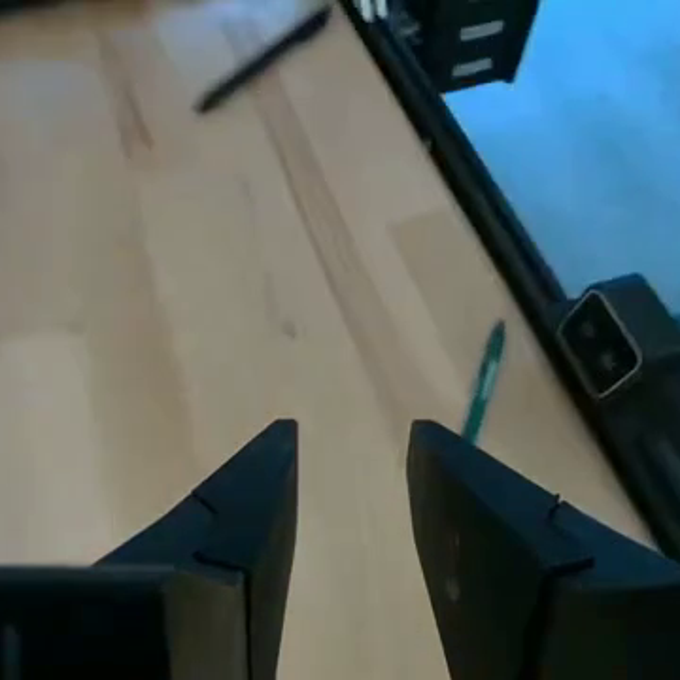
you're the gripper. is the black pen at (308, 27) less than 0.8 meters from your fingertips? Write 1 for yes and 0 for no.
1
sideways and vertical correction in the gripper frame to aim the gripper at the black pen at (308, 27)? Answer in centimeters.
Move 0.5 centimeters left and 12.5 centimeters up.
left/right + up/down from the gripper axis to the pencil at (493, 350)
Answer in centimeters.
You'd move 9.3 centimeters right and 5.8 centimeters down.
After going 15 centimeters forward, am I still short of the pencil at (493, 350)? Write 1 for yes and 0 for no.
1
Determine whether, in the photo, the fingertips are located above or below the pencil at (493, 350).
The fingertips appear below the pencil at (493, 350) in the photo.
